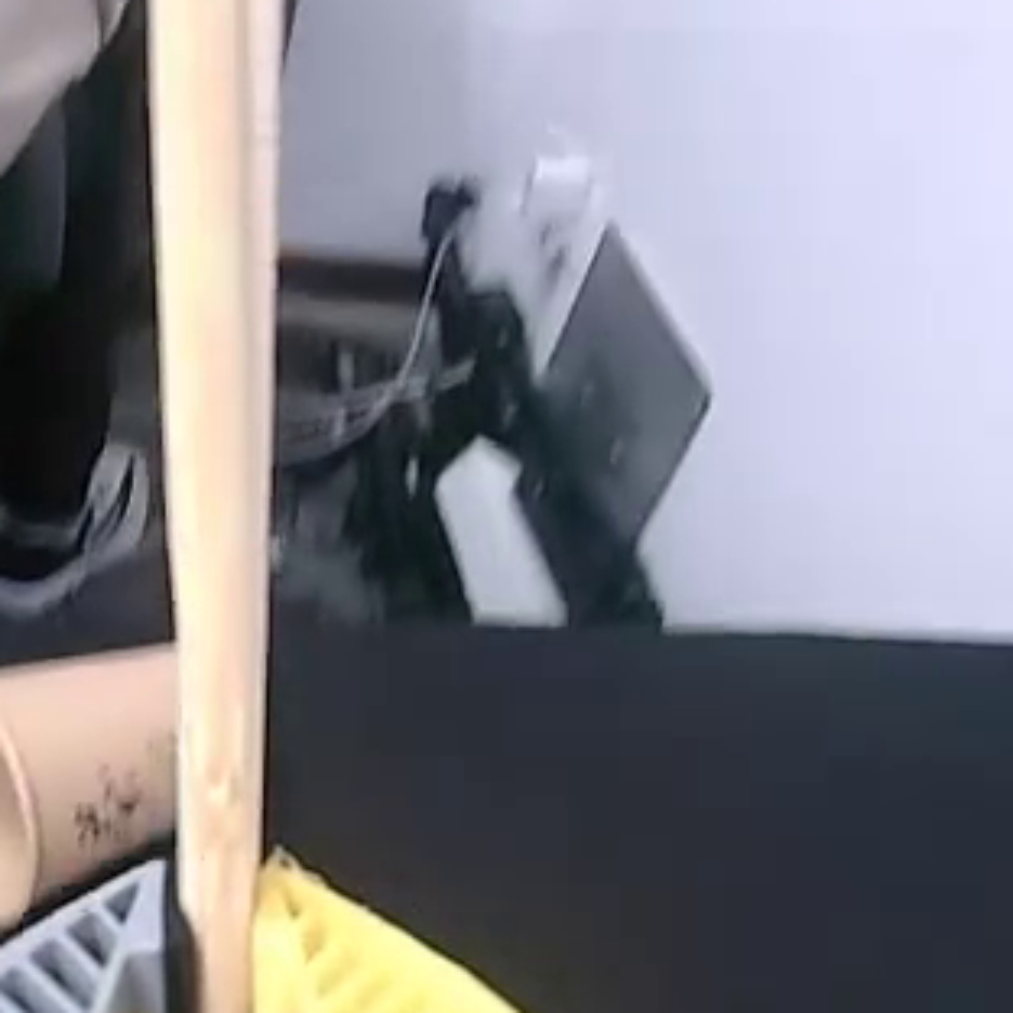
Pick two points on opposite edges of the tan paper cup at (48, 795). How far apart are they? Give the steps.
Actual size ≈ 6.5 cm
Opposite edges: (35, 666), (58, 889)
Apparent size = sqrt((58 - 35)^2 + (889 - 666)^2) = 224 px
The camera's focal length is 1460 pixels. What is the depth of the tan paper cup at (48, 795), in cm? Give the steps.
Distance = focal length * actual size / apparent size = 1460 * 6.5 / 224 = 42.4 cm
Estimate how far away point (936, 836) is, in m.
0.545
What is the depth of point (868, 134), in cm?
94.3
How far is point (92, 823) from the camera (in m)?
0.415
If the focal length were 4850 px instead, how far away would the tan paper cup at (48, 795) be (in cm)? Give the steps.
Distance = focal length * actual size / apparent size = 4850 * 6.5 / 224 = 140.7 cm
